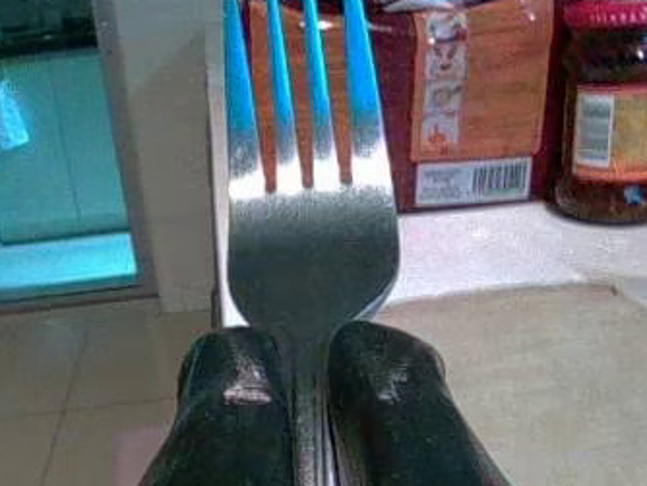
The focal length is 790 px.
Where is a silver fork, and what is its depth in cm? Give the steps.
Pixel: (310, 248)
Edge pixels: (237, 304), (380, 302)
Size in pixels = sqrt((380 - 237)^2 + (304 - 302)^2) = 143 px
Physical size: about 2.0 cm
Depth = focal length * physical size / size in pixels = 790 * 2.0 / 143 = 11.0 cm
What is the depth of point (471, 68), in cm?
41.1
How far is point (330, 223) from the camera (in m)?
0.120
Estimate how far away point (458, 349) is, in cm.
29.6
